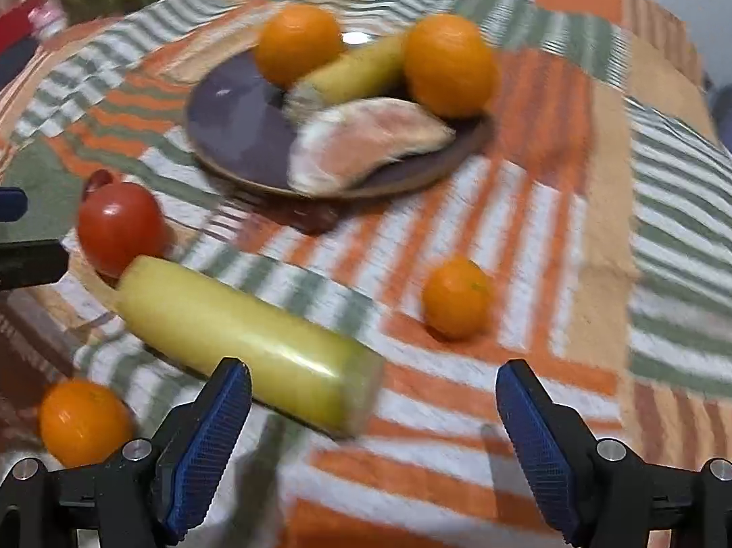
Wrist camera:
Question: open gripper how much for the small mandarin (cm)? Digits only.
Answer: 3.2

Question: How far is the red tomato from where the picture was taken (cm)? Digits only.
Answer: 16.5

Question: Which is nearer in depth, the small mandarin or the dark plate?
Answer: small mandarin

